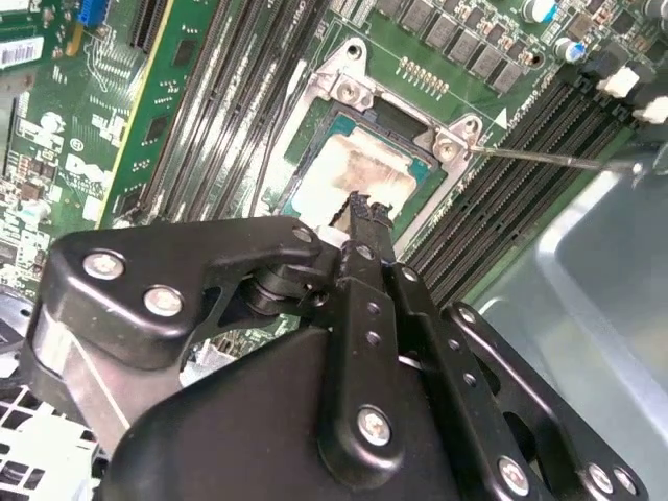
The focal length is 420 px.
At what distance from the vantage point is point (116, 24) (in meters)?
0.147

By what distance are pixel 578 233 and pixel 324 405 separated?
0.537ft

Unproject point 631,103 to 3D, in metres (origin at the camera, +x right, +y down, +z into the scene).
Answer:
(0.111, -0.054, 0.151)

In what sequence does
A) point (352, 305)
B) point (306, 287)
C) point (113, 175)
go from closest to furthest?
point (352, 305) < point (306, 287) < point (113, 175)

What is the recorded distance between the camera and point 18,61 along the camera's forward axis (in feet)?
0.390

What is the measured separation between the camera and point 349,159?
0.168 m

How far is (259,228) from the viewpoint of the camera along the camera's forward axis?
10.6 centimetres

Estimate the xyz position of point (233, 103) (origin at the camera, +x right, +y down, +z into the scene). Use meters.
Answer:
(-0.038, -0.056, 0.161)

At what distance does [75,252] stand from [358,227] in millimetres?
91

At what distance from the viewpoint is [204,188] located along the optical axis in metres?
0.180

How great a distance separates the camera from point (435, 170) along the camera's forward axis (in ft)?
0.572

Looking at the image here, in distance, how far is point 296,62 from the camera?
0.504 feet

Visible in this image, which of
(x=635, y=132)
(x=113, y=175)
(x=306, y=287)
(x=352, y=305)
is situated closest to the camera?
(x=352, y=305)

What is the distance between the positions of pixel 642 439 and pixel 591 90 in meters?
0.122

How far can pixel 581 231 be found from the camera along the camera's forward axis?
0.182 m

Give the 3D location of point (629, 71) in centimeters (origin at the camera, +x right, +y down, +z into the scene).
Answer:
(10.3, -6.1, 14.2)

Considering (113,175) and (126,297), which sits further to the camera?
(113,175)

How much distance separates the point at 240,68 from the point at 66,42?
0.058m

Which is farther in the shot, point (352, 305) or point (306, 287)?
point (306, 287)

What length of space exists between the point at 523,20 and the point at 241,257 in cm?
13.4

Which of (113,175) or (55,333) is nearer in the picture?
(55,333)

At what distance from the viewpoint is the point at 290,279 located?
107 millimetres

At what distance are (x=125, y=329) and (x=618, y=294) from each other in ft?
0.545
